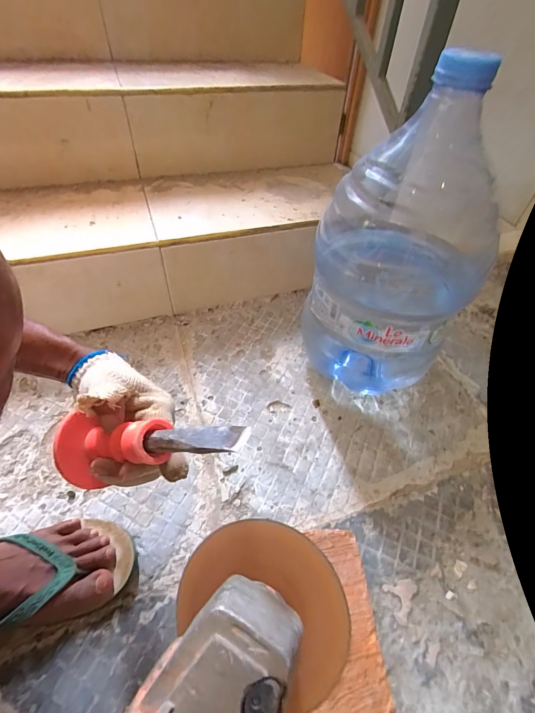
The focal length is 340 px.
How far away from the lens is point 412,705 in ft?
1.219

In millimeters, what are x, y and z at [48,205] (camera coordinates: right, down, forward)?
(-446, -308, 695)

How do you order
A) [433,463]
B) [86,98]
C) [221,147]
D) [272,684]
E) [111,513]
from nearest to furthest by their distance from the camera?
[272,684] < [111,513] < [433,463] < [86,98] < [221,147]

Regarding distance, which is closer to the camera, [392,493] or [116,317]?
[392,493]

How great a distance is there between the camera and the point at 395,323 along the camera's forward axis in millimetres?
466

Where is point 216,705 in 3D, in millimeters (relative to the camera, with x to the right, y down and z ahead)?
(-20, 141, 138)

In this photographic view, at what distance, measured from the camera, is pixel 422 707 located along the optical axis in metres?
0.371

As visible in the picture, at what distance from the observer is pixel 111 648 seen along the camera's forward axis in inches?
15.26

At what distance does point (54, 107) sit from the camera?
665 mm

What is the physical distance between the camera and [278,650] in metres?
0.145

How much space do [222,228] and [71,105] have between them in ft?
1.237

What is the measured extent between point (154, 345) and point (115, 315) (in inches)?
4.12

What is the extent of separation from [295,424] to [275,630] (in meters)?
0.451

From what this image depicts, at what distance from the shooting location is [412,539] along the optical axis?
18.95 inches

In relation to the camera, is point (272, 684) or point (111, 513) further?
point (111, 513)

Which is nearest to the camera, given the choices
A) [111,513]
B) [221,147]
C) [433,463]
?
[111,513]

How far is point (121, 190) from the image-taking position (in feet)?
2.481

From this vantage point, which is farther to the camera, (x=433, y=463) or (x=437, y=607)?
(x=433, y=463)

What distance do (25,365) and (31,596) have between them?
25.0cm

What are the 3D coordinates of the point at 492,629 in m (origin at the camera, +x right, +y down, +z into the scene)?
(0.278, 0.337, 0.422)

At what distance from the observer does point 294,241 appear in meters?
0.730

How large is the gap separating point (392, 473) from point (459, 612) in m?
0.184

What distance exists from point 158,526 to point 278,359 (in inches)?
14.31
